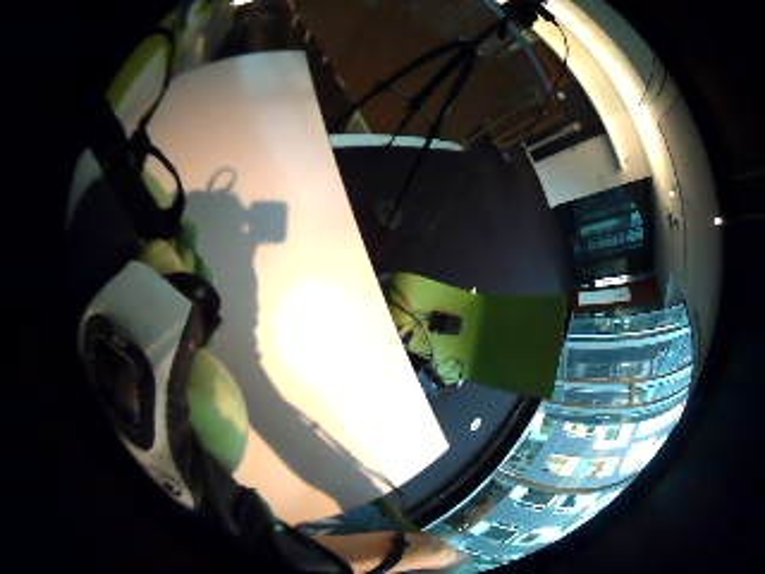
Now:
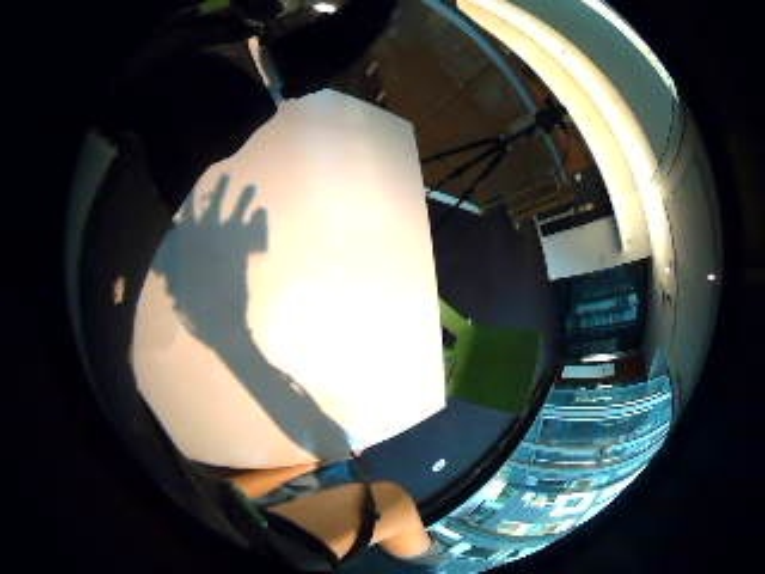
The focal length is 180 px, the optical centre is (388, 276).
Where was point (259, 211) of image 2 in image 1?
out of view
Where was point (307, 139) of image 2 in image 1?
out of view
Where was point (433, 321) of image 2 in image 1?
[403, 374]
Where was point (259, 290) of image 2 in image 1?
out of view
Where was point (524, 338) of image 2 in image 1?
[546, 305]
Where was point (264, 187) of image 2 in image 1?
out of view
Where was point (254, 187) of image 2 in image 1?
out of view
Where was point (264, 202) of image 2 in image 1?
out of view
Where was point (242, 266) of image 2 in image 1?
out of view
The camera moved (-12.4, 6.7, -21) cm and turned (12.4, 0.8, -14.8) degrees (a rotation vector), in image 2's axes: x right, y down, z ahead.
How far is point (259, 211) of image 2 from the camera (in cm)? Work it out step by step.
In image 1: out of view, so can't triangulate
Depth ≈ 21.4 cm
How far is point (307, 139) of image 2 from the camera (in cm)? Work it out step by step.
In image 1: out of view, so can't triangulate
Depth ≈ 27.2 cm
